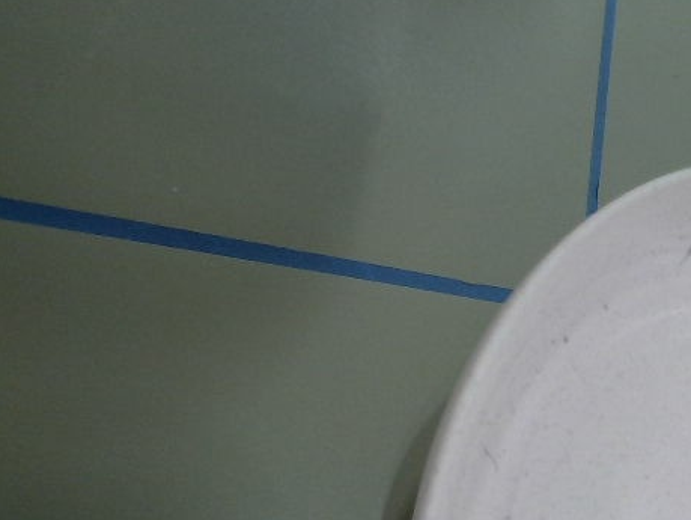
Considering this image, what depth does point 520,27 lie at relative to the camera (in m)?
0.453

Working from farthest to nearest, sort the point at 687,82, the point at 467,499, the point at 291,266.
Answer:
the point at 687,82
the point at 291,266
the point at 467,499

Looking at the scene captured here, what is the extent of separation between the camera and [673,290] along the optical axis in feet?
0.668

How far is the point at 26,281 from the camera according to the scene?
12.84 inches

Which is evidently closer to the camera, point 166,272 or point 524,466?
point 524,466

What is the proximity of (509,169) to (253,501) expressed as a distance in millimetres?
253

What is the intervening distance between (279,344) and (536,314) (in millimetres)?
220

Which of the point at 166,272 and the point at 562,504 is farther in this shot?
the point at 166,272

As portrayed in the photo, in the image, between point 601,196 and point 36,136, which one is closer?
point 36,136

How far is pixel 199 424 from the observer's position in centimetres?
36.0

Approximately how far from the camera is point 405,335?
1.355ft

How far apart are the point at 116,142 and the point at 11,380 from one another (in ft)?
0.399

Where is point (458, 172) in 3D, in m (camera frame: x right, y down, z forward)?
(0.070, -0.054, 0.431)

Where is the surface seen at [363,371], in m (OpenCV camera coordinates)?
(0.010, 0.064, 0.401)

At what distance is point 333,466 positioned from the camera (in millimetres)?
392

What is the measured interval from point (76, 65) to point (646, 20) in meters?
0.393

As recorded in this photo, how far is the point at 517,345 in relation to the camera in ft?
0.579

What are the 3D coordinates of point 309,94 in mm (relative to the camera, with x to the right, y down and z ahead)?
(-20, -92, 388)

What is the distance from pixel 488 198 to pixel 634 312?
0.247m

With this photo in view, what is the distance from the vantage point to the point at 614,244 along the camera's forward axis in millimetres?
186

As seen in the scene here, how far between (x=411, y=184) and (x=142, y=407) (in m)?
0.195

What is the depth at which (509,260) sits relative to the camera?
44.7cm

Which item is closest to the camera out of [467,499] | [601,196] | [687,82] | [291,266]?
[467,499]
